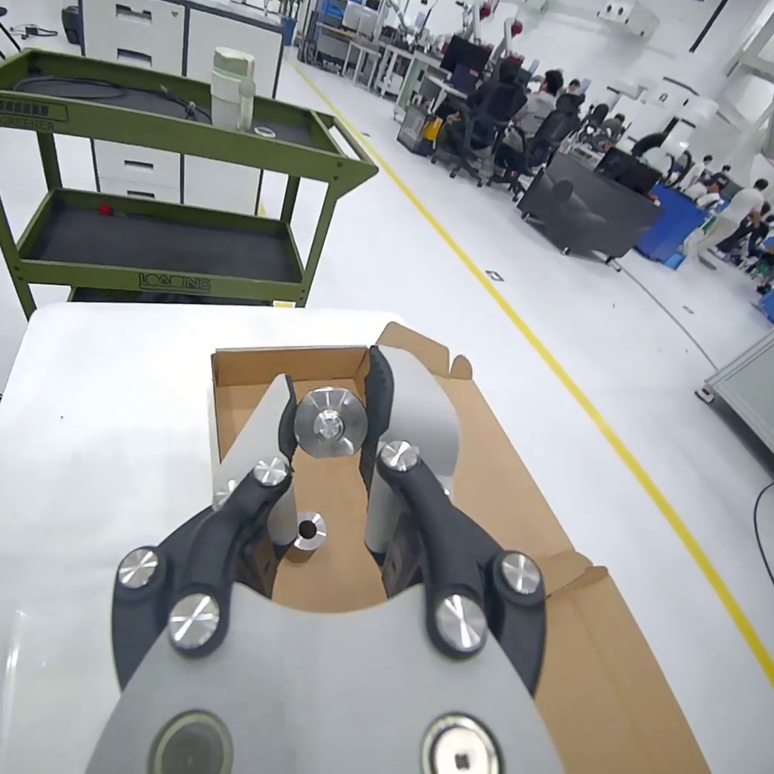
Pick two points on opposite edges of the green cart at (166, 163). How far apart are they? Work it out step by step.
Real size ≈ 51.2 cm
Endpoints: (163, 74), (172, 293)
Size in pixels = sqrt((172 - 163)^2 + (293 - 74)^2) = 219 px
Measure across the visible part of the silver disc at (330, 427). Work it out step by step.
Real size ≈ 2.2 cm
Endpoints: (330, 387), (330, 457)
Size in pixels = 457 - 387 = 70 px
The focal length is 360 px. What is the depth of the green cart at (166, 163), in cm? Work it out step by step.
Depth = focal length * real size / size in pixels = 360 * 51.2 / 219 = 84.2 cm
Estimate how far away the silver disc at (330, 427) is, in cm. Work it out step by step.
Depth = focal length * real size / size in pixels = 360 * 2.2 / 70 = 11.3 cm
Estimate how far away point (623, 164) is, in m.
2.96
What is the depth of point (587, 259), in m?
3.39
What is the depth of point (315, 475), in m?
0.43
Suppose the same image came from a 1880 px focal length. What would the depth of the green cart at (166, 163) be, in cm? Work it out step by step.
Depth = focal length * real size / size in pixels = 1880 * 51.2 / 219 = 439.5 cm
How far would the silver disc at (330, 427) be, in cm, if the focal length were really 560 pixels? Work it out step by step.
Depth = focal length * real size / size in pixels = 560 * 2.2 / 70 = 17.6 cm
